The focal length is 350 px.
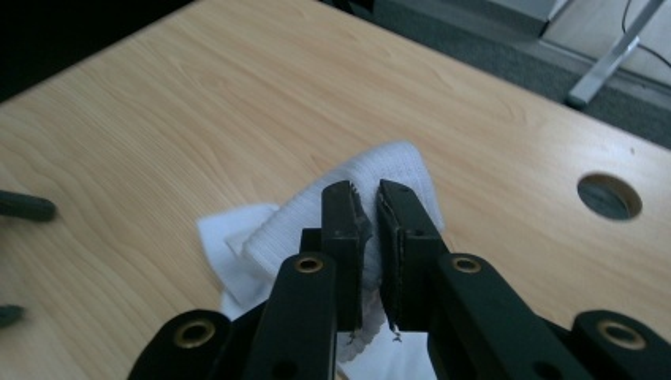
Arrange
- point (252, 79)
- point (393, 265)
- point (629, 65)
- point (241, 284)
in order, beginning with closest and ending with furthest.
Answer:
point (393, 265), point (241, 284), point (252, 79), point (629, 65)

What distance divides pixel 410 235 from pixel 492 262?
0.713 feet

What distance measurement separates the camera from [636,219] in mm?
281

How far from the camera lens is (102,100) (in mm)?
380

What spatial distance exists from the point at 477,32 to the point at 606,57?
489 millimetres

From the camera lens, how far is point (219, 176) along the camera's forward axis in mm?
317

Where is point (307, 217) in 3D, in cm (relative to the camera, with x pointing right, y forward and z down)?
(-1.0, 13.1, 1.1)

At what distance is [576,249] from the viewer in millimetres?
267

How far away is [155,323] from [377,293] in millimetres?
217

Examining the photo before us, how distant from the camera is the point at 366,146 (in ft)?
1.085

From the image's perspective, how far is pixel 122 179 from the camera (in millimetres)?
319

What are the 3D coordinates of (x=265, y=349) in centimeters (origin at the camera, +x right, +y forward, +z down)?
(-1.1, 5.2, 2.4)

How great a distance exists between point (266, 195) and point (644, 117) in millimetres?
1462

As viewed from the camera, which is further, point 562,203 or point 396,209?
point 562,203

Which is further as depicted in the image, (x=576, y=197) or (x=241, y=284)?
(x=576, y=197)

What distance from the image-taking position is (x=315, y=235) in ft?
0.300

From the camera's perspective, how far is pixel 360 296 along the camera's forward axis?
3.19 inches

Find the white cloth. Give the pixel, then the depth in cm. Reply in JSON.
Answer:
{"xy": [372, 179], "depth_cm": 13.1}
